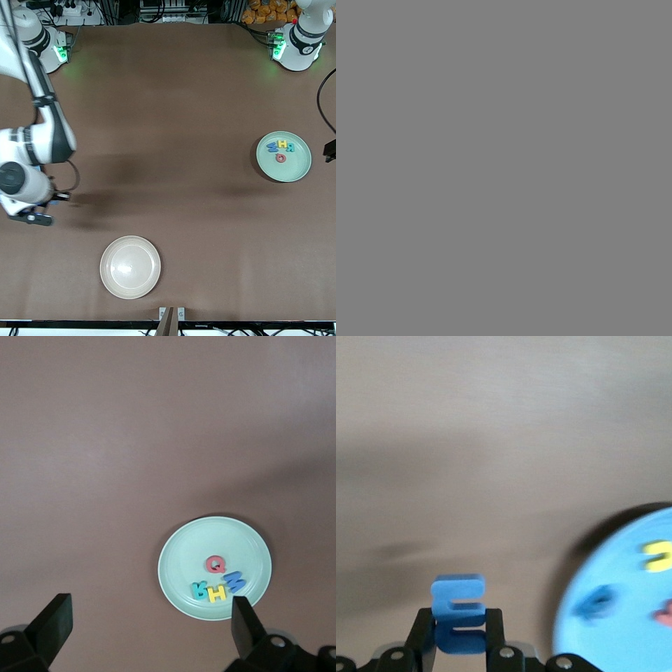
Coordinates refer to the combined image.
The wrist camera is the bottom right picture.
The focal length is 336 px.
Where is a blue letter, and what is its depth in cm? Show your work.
Position in the image: (457, 611)
Edge pixels: (458, 574), (458, 654)
Size in pixels = 654 - 574 = 80 px
True size ~ 3.5 cm
Depth = focal length * true size / size in pixels = 336 * 3.5 / 80 = 14.7 cm
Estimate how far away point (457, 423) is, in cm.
22.7
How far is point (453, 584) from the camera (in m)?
0.145
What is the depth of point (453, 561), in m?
0.249
